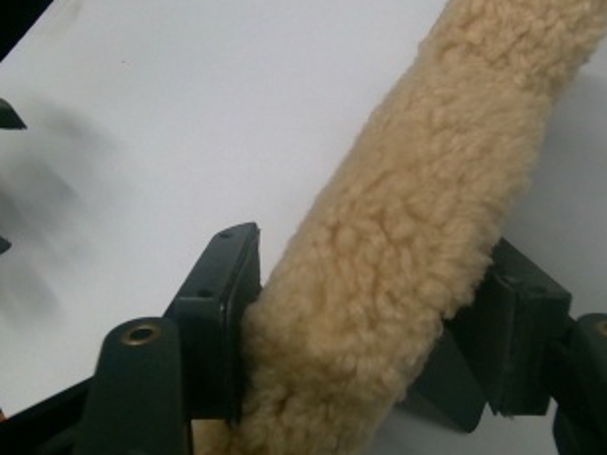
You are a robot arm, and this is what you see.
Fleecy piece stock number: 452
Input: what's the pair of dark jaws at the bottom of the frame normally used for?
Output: gripping and holding objects
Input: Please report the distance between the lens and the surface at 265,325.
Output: 3.2 in
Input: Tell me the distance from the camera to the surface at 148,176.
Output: 10.9 in
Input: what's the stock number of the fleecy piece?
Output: The fleecy piece's stock number is 452.
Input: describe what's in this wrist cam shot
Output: A long tan fleecy piece lies diagonally between the dark jaws of a gripper, over a plain white surface.
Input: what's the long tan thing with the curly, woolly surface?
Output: a strip of fleece-like fabric
